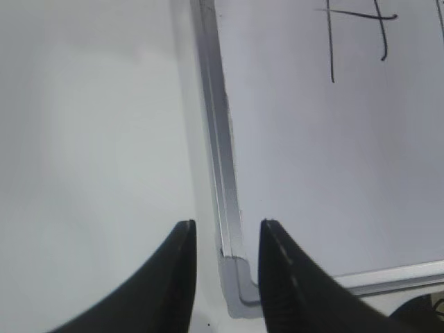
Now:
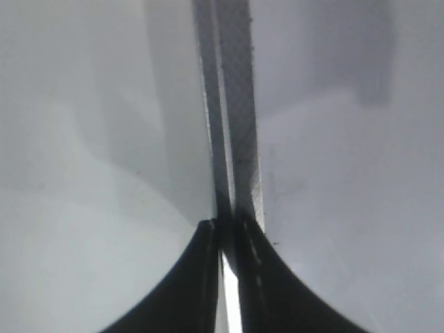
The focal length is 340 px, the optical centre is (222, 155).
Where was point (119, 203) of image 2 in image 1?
[144, 0]
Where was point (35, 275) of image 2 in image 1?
[98, 39]
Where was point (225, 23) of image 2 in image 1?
out of view
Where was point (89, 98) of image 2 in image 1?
out of view
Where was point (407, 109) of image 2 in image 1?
out of view
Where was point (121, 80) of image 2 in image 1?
out of view
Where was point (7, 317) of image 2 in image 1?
[79, 66]
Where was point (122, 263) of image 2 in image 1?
[144, 34]
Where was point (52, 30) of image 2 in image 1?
out of view
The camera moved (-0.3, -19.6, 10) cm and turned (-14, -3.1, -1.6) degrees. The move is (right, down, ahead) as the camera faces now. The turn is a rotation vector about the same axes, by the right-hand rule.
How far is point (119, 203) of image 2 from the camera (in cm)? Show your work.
In image 1: (144, 0)
Lens distortion: small
Without the rotation = (144, 0) rotated by (14, 3.1, 1.6) degrees = (158, -115)
Disparity in y = -115 - 203 = -318 px
Pixels from centre = -115 - 155 = -270 px
Depth = (focal length * move down - pixels from centre * move ahead) / disparity = (340 * (-19.6) - (-270) * 10) / (-318) = (-6664 - (-2700)) / (-318) = -3964 / (-318) = 12.5 cm
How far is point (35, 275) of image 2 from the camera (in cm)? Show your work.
In image 1: (98, 39)
Lens distortion: small
Without the rotation = (98, 39) rotated by (14, 3.1, 1.6) degrees = (109, -65)
Disparity in y = -65 - 275 = -340 px
Pixels from centre = -65 - 155 = -220 px
Depth = (focal length * move down - pixels from centre * move ahead) / disparity = (340 * (-19.6) - (-220) * 10) / (-340) = (-6664 - (-2200)) / (-340) = -4464 / (-340) = 13.1 cm
